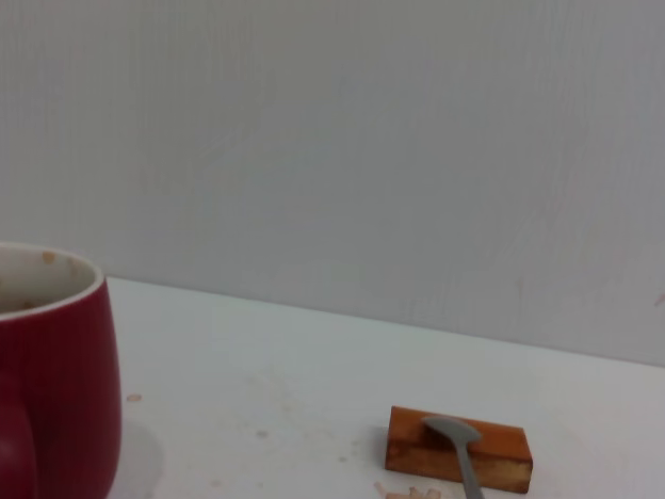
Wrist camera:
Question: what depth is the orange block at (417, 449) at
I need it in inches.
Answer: 10.9 inches

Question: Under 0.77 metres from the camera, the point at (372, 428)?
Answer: yes

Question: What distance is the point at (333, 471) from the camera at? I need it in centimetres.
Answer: 27.6 centimetres

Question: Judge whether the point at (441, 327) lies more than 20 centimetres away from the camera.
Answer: yes

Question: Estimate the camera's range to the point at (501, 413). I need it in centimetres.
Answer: 34.7 centimetres

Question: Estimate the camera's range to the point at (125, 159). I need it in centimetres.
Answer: 45.3 centimetres

